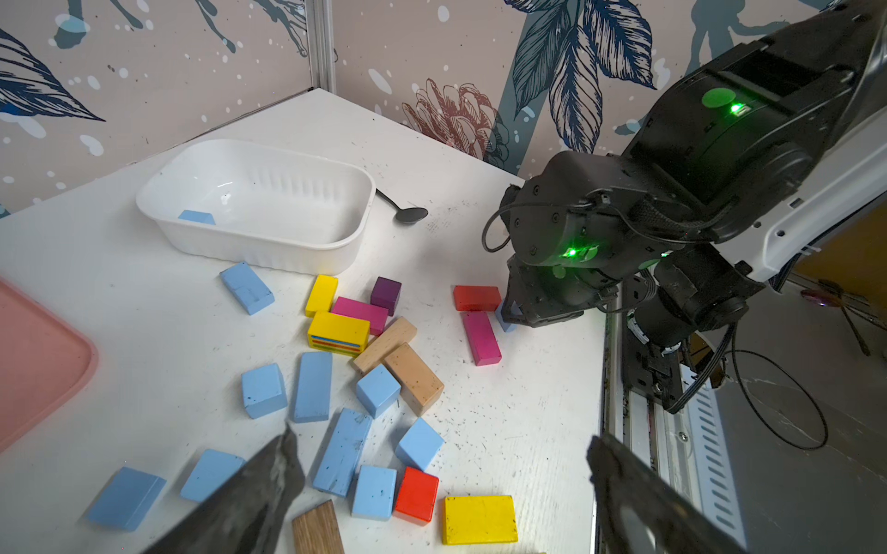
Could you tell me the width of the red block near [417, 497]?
Around 2.9 centimeters across.

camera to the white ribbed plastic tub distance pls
The white ribbed plastic tub sits about 46.2 centimeters away.

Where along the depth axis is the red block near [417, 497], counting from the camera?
About 24.5 centimeters from the camera.

